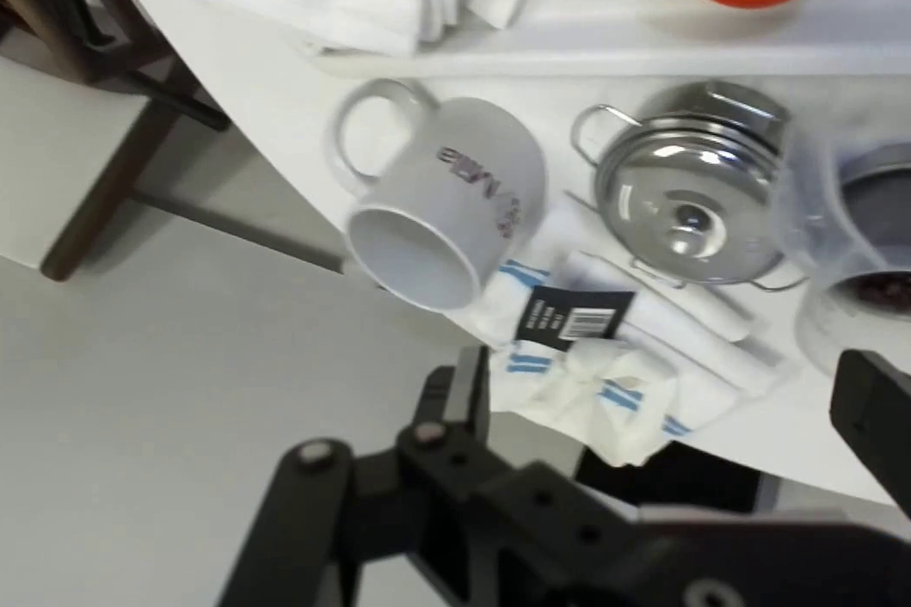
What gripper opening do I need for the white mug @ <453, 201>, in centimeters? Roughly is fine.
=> 11 centimeters
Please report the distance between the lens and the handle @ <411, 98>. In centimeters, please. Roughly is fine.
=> 35 centimeters from the camera.
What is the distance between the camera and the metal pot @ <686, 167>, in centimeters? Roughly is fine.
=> The camera is 27 centimeters from the metal pot @ <686, 167>.
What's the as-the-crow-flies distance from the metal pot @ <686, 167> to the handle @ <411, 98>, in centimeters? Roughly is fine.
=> Just about 16 centimeters.
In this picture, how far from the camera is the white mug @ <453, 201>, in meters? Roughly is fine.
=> It's about 0.31 meters away.
